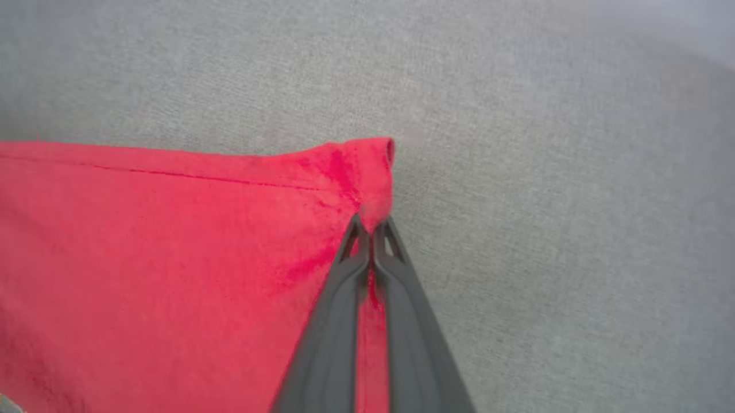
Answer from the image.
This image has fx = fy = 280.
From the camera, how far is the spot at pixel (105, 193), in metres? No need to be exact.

~0.20 metres

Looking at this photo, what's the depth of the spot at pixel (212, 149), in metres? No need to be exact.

~0.20 metres

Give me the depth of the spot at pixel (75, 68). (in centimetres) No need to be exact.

~22 centimetres

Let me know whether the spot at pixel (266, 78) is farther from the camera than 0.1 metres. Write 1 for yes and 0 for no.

1

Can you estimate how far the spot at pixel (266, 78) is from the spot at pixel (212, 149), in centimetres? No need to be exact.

~7 centimetres

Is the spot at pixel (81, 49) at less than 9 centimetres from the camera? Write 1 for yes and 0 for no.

0

